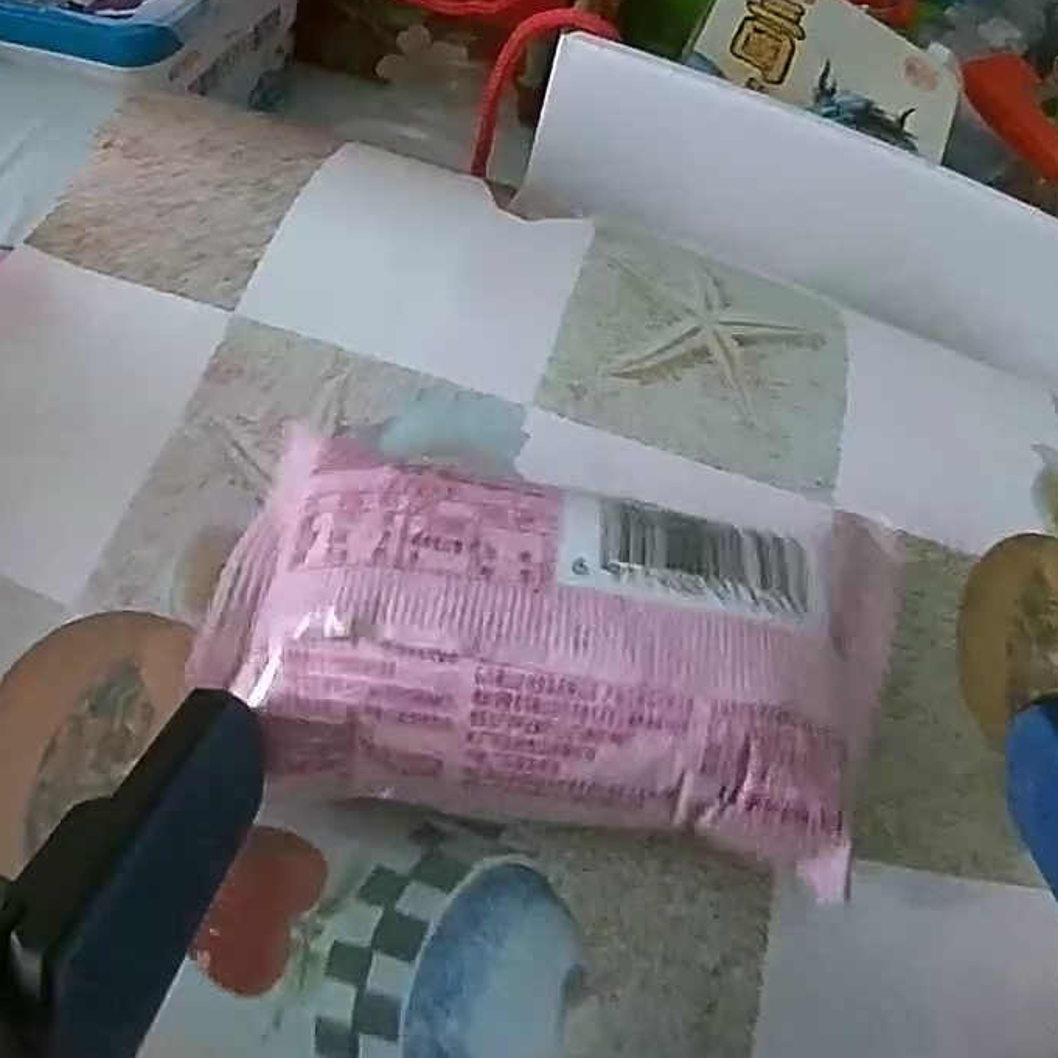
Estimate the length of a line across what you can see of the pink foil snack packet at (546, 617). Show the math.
True span ≈ 4.7 cm
Edge pixels: (509, 817), (570, 491)
Apparent span = √((570 - 509)² + (817 - 491)²) = 332 px
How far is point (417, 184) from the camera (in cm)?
20.4
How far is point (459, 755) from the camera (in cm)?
11.7
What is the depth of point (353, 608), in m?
0.119
